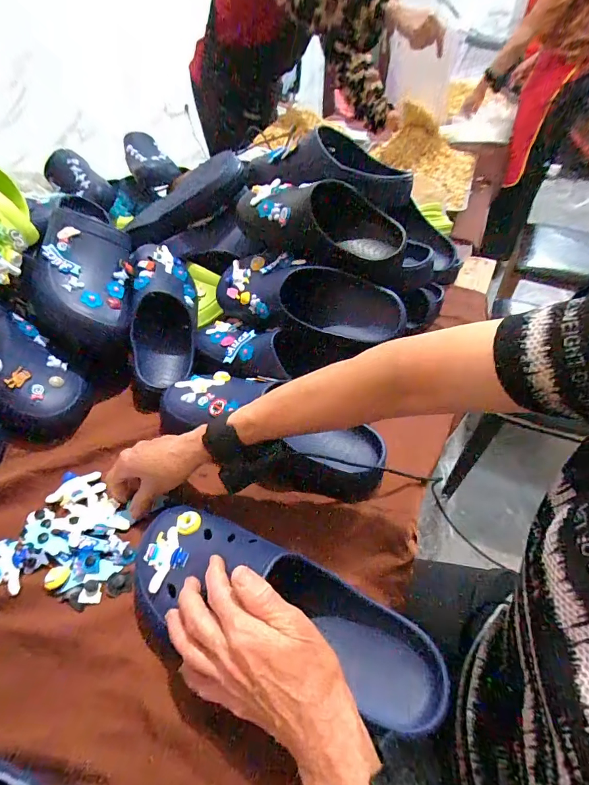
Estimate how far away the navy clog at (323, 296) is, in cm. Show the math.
Edges: (219, 280), (406, 323)
True size ≈ 28.4 cm
Size in pixels = √((406 − 219)² + (323 − 280)²) = 192 px
Focal length ≈ 380 px
Distance from the camera = focal length × true size / size in pixels = 380 × 28.4 / 192 = 56.2 cm
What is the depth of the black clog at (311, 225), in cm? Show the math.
Edges: (237, 203), (407, 238)
True size ≈ 25.3 cm
Size in pixels = √((407 − 237)² + (238 − 203)²) = 174 px
Distance from the camera = focal length × true size / size in pixels = 380 × 25.3 / 174 = 55.3 cm
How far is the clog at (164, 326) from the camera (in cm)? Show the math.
Edges: (164, 244), (163, 390)
True size ≈ 22.8 cm
Size in pixels = √((164 − 163)² + (390 − 244)²) = 146 px
Distance from the camera = focal length × true size / size in pixels = 380 × 22.8 / 146 = 59.3 cm
